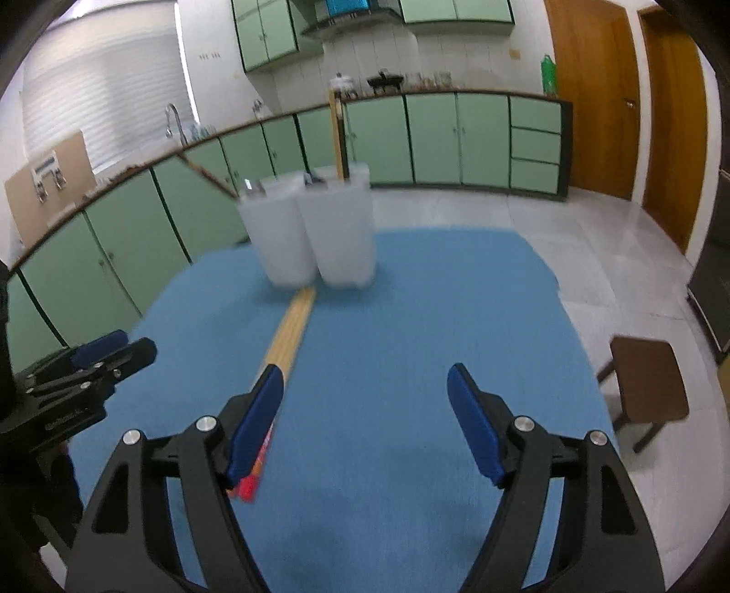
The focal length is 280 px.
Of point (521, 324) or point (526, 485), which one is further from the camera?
point (521, 324)

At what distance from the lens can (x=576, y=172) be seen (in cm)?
172.6

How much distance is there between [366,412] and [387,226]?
1.45 metres

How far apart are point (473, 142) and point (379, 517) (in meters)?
2.03

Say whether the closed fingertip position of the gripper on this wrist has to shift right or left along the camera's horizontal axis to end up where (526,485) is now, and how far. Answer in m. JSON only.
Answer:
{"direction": "right", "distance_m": 0.037}

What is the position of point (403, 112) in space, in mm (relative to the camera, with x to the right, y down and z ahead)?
(259, -1302, 1632)

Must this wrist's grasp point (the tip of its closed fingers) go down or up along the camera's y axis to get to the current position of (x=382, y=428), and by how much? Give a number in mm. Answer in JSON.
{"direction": "down", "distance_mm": 57}

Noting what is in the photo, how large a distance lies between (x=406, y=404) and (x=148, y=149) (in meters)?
2.17

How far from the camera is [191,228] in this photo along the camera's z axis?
130.5 cm

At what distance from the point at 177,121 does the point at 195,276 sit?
1780 millimetres

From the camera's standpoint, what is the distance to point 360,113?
1737 millimetres

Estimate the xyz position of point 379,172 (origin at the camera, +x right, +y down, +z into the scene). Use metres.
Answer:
(0.107, -0.986, 2.021)

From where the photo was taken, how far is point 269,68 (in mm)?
1886

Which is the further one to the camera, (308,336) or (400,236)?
(400,236)

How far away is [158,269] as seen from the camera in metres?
1.15

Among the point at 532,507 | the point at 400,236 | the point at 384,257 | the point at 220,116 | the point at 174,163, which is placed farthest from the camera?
the point at 220,116

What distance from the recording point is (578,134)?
4.925 ft

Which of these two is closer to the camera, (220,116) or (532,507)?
(532,507)

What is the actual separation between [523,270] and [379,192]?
192.6cm

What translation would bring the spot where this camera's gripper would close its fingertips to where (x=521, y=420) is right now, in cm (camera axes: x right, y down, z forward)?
(4.6, 0.0, -6.0)

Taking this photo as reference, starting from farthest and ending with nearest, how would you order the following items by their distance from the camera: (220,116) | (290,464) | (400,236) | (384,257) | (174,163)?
1. (220,116)
2. (174,163)
3. (400,236)
4. (384,257)
5. (290,464)

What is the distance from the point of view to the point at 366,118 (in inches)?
68.81

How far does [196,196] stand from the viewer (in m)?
1.28

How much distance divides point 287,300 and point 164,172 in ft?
4.50

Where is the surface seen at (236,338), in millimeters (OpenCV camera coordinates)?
(-144, 44, 283)

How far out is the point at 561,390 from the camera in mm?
177

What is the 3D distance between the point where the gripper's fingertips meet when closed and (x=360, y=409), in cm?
8.7
